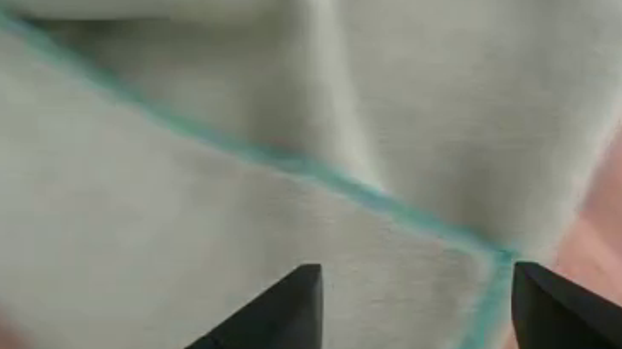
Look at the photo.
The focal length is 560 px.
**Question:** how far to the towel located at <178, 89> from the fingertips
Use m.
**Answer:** ~0.153 m.

